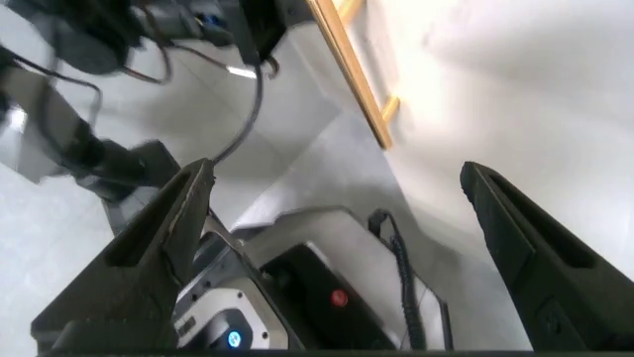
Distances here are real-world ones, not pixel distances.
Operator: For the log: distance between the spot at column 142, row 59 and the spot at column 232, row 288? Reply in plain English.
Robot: From the spot at column 142, row 59 to the spot at column 232, row 288 it is 515 mm.
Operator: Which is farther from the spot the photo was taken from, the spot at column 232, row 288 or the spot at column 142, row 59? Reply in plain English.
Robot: Seen from the camera, of the spot at column 232, row 288 and the spot at column 142, row 59 the further one is the spot at column 142, row 59.
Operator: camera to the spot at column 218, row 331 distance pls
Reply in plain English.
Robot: The estimated depth of the spot at column 218, row 331 from the camera is 503 mm.
